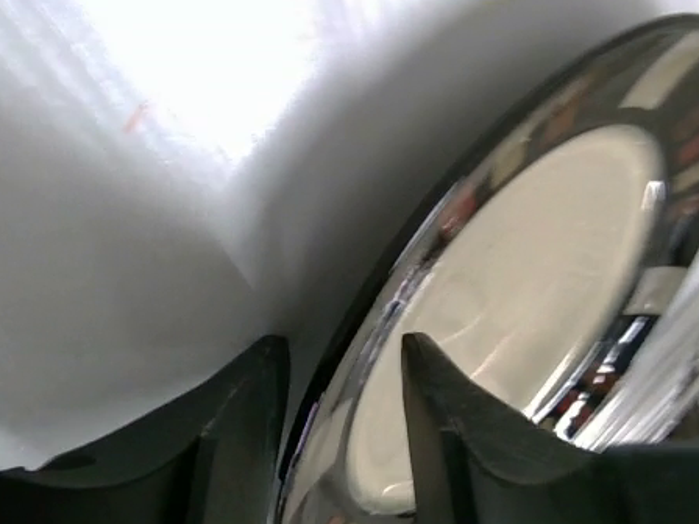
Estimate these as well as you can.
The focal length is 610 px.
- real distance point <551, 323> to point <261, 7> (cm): 17
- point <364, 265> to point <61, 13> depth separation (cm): 7
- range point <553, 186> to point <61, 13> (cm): 14
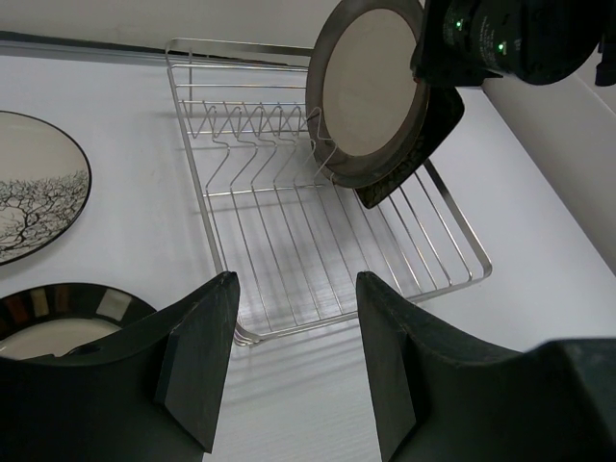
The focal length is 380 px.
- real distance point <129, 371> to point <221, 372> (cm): 6
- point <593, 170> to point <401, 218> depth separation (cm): 15
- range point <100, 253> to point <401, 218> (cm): 41
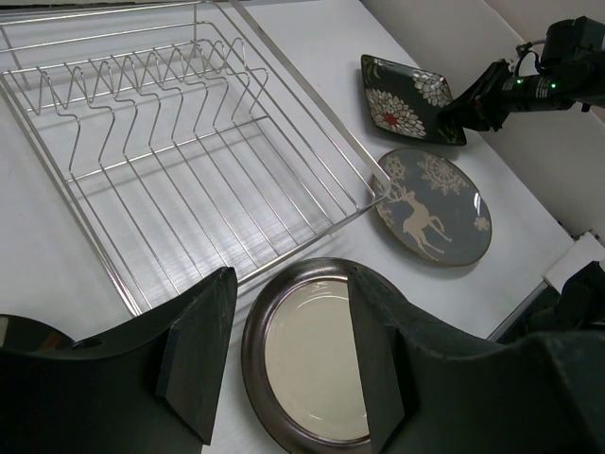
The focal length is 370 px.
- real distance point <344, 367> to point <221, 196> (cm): 26
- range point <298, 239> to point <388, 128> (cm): 28
